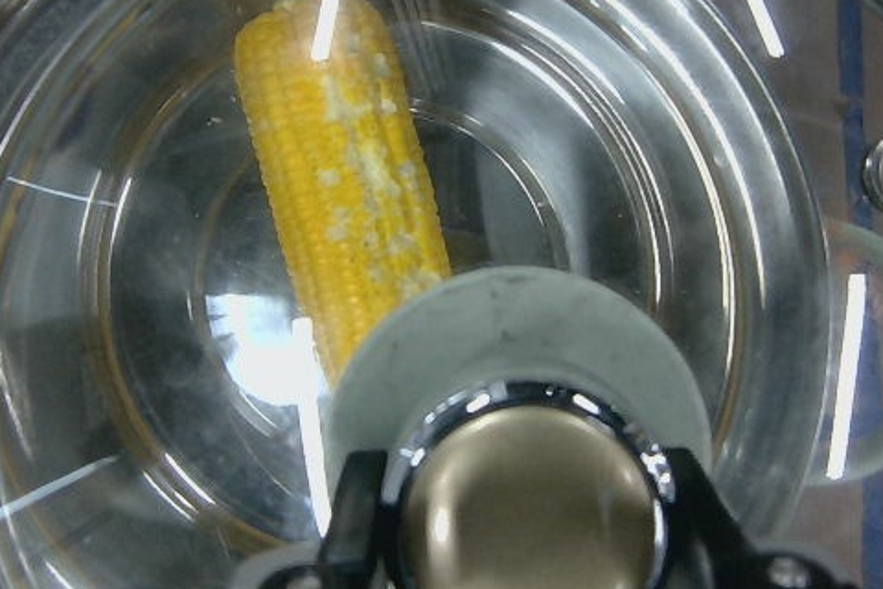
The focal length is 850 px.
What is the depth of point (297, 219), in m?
0.248
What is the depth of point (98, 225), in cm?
24.2
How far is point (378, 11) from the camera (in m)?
0.247
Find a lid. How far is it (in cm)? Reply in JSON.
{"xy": [668, 91], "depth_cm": 23.1}
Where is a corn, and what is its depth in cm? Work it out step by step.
Position in the image: (326, 103)
Edges: (272, 199), (423, 158)
Span in the image = sqrt((423 - 272)^2 + (199 - 158)^2) = 156 px
Actual span ≈ 4.6 cm
Depth = focal length * actual span / span in the image = 850 * 4.6 / 156 = 25.1 cm
